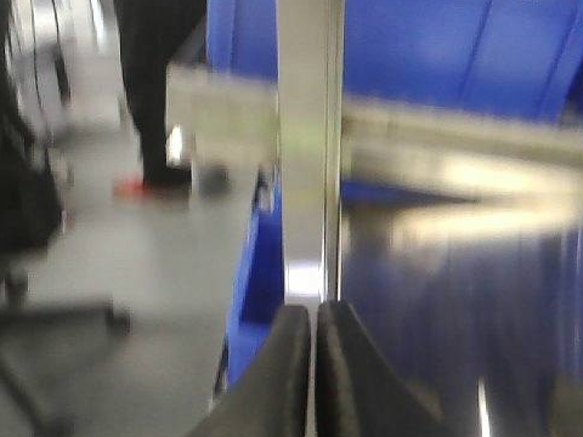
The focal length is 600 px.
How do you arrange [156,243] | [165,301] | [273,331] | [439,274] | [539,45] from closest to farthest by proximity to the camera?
[273,331]
[439,274]
[539,45]
[165,301]
[156,243]

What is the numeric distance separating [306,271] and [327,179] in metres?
0.124

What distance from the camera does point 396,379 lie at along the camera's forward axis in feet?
0.295

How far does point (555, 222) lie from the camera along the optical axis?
0.613m

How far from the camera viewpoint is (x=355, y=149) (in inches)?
24.72

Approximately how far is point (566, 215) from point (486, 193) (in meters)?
0.084

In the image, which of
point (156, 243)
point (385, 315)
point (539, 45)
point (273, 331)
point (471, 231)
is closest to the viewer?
point (273, 331)

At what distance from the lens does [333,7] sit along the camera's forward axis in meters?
0.540

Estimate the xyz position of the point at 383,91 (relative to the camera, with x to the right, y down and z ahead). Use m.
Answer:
(0.114, -0.158, 0.735)

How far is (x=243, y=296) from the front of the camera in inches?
36.16

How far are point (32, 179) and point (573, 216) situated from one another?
3.148 feet

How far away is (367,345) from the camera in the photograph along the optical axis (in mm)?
101

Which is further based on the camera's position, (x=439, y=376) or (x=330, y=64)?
(x=330, y=64)

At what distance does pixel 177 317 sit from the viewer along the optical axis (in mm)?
1623

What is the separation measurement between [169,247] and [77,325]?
15.67 inches

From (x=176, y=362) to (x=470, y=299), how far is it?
1.106 metres

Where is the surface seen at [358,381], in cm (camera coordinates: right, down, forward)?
(1.0, 2.3, 8.7)

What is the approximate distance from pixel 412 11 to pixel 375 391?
25.82 inches

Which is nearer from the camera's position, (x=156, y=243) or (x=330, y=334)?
(x=330, y=334)

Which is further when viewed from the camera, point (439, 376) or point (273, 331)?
point (439, 376)

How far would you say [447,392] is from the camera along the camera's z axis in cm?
42.5

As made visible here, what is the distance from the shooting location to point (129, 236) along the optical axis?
1.951m

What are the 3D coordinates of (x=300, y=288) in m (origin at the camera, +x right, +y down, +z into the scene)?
(0.011, 0.083, 0.713)
